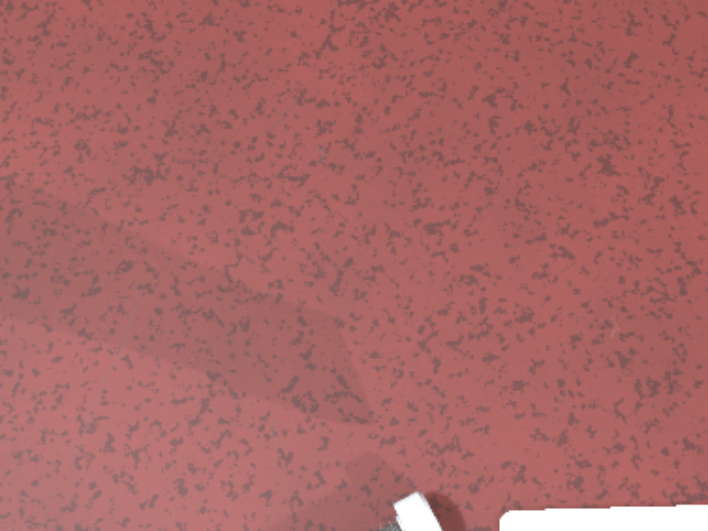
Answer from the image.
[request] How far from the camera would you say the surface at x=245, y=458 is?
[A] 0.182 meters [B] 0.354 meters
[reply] A
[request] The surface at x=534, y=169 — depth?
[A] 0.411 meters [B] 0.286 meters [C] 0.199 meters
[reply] C
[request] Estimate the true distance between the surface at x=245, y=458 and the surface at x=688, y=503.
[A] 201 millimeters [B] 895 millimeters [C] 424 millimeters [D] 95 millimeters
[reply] D
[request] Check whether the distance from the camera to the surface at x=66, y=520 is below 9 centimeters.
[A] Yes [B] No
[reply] B
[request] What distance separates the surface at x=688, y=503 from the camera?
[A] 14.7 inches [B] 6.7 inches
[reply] B
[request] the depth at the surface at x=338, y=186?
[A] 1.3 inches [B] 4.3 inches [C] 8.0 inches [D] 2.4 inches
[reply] C
